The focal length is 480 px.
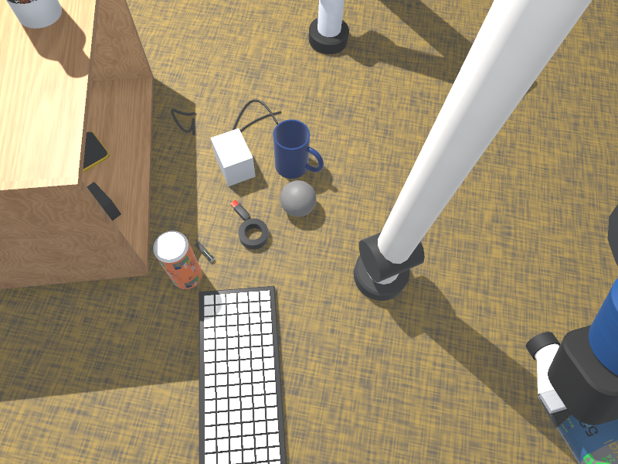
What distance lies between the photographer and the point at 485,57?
35.2 cm

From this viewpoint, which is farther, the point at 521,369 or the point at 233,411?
the point at 521,369

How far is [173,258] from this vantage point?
72.6cm

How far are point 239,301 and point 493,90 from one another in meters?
0.568

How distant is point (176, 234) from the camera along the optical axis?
29.24 inches

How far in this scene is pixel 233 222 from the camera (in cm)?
90.3

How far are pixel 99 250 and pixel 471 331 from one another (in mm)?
623

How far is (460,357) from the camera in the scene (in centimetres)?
81.1

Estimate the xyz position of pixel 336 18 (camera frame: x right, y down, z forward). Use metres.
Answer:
(0.058, -0.450, 1.020)

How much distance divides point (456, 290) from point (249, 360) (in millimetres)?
382

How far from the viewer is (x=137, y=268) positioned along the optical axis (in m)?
0.822

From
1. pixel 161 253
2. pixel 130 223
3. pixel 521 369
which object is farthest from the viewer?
pixel 130 223

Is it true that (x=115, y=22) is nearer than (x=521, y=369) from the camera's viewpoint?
No

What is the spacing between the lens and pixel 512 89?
36.4cm

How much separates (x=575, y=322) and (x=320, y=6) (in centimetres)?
78.4

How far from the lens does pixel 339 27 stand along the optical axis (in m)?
1.052

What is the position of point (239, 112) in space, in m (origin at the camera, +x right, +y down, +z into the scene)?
(-0.146, -0.249, 1.011)

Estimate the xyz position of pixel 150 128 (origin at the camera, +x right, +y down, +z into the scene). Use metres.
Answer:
(-0.319, -0.207, 0.973)

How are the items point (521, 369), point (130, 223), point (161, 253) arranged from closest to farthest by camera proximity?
point (161, 253)
point (521, 369)
point (130, 223)

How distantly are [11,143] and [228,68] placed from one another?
0.563 m

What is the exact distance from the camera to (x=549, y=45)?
0.324 metres

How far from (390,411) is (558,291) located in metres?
0.377

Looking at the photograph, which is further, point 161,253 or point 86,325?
point 86,325
